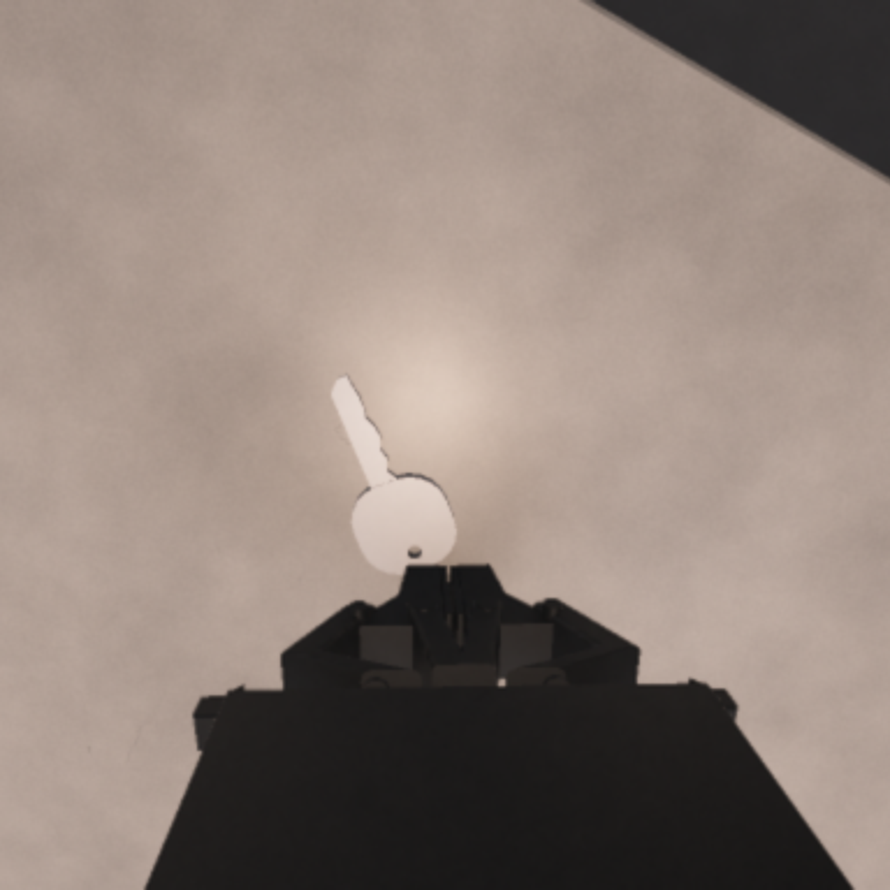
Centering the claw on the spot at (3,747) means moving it 14cm left and 6cm down.
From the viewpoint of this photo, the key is 16cm away.
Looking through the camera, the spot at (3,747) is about 19cm away.
